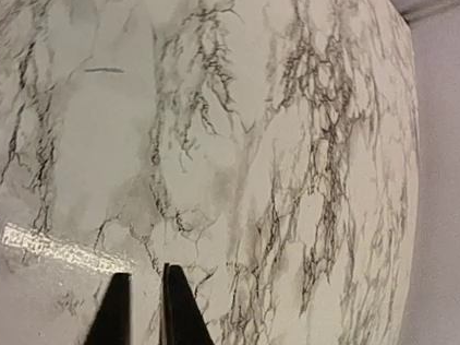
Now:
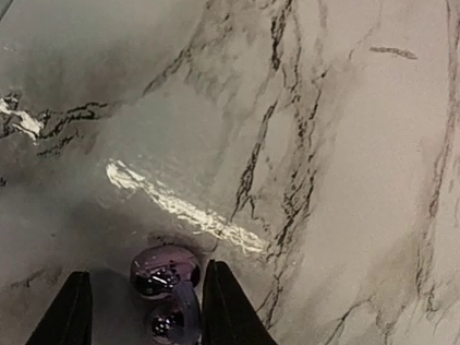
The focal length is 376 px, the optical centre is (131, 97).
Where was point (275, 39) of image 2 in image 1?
[21, 73]
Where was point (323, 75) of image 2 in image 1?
[51, 88]
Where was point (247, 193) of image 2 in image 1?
[14, 152]
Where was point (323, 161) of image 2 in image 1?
[57, 133]
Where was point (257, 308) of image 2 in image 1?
[35, 218]
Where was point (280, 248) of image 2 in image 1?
[40, 181]
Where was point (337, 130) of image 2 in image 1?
[64, 116]
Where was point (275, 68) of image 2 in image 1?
[22, 87]
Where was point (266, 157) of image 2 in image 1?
[22, 132]
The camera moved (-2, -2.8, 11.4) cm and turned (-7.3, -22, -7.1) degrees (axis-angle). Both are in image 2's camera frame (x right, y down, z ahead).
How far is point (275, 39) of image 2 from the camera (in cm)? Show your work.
In image 1: (21, 73)
Lens distortion: too large to triangulate
Estimated depth ≈ 10.9 cm
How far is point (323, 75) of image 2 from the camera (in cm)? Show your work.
In image 1: (51, 88)
Lens distortion: too large to triangulate
Estimated depth ≈ 11.1 cm
